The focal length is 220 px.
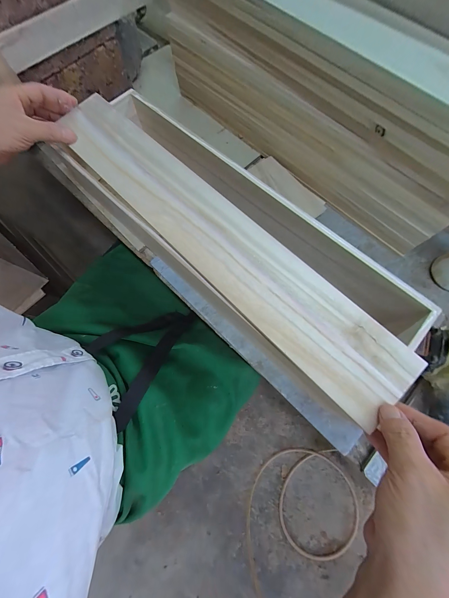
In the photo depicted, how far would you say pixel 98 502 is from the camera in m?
0.16

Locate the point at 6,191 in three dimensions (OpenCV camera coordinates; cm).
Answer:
(-115.8, -57.3, 119.2)

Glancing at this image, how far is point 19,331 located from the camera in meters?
0.24

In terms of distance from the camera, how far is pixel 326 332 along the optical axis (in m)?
0.23

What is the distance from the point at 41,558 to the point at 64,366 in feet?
0.45

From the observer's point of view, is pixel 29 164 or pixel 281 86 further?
pixel 29 164

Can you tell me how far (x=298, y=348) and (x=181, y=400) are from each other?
22.4cm

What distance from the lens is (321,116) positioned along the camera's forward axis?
1.005ft

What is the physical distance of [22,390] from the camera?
174 millimetres

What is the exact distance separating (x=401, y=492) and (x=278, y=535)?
0.97m

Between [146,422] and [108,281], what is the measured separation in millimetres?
284

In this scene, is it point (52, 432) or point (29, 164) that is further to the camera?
point (29, 164)

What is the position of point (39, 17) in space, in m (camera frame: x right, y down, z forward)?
(-0.266, -0.405, 0.324)

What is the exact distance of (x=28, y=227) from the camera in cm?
123.2

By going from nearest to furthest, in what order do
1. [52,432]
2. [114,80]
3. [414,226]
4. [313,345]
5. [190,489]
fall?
1. [52,432]
2. [313,345]
3. [414,226]
4. [114,80]
5. [190,489]

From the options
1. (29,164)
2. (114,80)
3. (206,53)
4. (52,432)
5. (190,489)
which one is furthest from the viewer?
(29,164)

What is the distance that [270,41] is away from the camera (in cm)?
30.1

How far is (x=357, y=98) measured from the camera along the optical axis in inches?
10.46

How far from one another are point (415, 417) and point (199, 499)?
93.1cm

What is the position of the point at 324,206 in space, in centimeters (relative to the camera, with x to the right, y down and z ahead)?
(17.4, -16.1, 39.0)

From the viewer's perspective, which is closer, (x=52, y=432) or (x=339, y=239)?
(x=52, y=432)

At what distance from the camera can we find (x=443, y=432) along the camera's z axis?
0.579 feet
